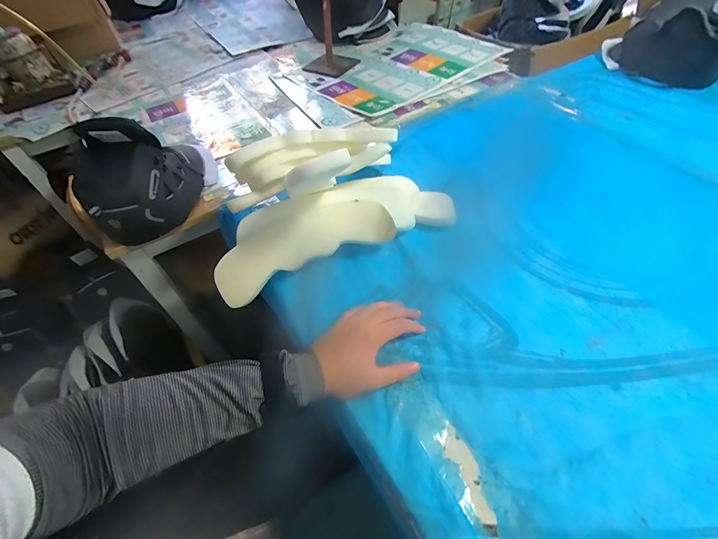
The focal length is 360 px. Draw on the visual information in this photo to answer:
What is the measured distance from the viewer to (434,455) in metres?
0.37

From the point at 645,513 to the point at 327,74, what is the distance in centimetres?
110.1

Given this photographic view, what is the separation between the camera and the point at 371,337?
0.42 meters

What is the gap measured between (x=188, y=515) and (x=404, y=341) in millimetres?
370

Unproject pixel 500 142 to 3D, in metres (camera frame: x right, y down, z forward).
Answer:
(0.293, -0.262, 0.740)

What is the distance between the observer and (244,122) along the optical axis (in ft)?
2.86

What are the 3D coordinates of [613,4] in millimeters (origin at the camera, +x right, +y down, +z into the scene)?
(1120, -1168, 1573)

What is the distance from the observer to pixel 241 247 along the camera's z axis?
19.82 inches

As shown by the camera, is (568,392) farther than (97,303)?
No

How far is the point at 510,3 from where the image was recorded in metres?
1.59

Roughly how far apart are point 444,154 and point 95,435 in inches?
26.90

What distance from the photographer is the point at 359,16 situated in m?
1.18

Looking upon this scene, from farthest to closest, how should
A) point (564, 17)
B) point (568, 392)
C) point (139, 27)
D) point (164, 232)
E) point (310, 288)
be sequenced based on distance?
1. point (564, 17)
2. point (139, 27)
3. point (164, 232)
4. point (310, 288)
5. point (568, 392)

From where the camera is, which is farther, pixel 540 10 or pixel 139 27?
pixel 540 10

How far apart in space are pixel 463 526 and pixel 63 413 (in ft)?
1.21

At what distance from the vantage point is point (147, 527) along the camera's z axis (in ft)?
1.49

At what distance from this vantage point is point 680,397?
392mm

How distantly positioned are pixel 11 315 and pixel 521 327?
1075mm

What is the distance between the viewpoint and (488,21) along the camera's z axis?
1878 millimetres

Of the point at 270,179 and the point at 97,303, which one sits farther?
the point at 97,303

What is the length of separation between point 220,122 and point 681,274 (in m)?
0.95

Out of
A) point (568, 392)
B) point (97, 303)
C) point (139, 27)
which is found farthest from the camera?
point (139, 27)

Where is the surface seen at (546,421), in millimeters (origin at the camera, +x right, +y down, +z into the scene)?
(204, 166, 388)
